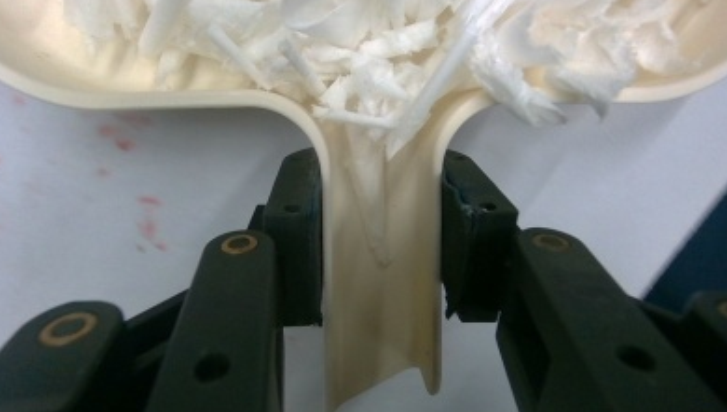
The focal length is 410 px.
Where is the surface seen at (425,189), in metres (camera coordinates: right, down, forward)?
(0.013, -0.004, 0.086)

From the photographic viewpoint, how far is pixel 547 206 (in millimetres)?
116

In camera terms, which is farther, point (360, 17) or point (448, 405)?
point (448, 405)

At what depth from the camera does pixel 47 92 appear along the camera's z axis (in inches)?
2.90

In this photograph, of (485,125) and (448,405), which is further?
(448,405)

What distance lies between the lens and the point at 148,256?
0.357ft

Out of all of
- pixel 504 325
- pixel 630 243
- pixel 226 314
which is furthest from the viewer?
pixel 630 243

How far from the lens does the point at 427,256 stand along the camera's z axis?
8.9cm

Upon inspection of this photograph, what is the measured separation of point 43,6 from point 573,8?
0.354 feet

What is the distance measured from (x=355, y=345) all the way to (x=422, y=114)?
54 mm

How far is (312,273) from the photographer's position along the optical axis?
0.069 m

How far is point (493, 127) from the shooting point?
109 mm

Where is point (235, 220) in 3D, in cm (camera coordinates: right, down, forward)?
(-3.5, 0.4, 10.9)

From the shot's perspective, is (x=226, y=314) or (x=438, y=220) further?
(x=438, y=220)

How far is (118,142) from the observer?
3.96 inches

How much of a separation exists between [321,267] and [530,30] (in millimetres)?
62

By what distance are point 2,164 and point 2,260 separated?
26mm

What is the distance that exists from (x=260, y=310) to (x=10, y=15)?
8.2 cm

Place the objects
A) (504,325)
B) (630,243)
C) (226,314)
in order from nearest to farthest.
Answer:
(226,314)
(504,325)
(630,243)

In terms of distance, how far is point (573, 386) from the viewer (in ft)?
0.165

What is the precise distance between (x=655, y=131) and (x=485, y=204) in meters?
0.075

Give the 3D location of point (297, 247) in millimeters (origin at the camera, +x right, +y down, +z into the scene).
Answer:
(-11, 7, 67)

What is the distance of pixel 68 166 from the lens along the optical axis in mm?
101
